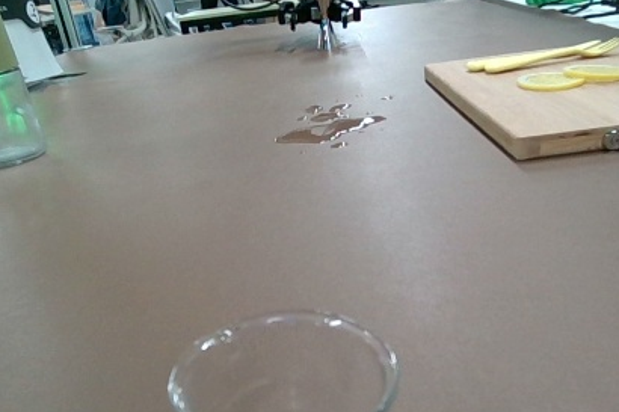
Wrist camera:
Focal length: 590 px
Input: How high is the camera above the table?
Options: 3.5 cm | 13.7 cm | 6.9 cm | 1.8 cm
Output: 13.7 cm
